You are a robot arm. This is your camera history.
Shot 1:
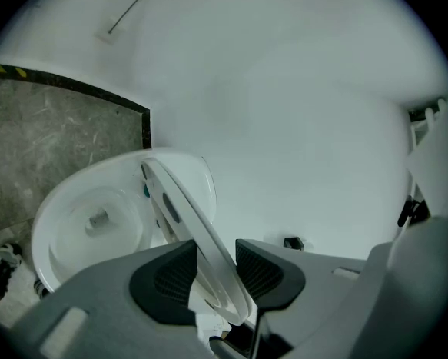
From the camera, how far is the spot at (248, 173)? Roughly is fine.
27 inches

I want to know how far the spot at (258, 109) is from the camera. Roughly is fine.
25 inches

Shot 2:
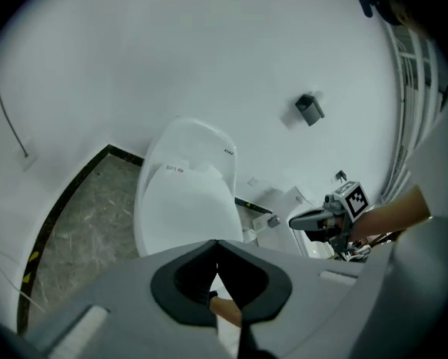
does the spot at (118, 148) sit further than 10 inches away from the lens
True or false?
True

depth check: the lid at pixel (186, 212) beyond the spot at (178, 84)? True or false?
False

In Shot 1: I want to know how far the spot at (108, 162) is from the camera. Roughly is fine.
9 inches

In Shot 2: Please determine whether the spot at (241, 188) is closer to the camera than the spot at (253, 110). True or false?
False

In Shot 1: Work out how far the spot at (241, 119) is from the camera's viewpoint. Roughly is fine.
26 inches

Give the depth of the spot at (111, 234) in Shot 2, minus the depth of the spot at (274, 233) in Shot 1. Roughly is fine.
-10 inches

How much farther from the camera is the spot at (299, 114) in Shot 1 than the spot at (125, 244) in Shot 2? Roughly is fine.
5 inches

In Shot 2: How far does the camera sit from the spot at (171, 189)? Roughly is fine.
14 inches

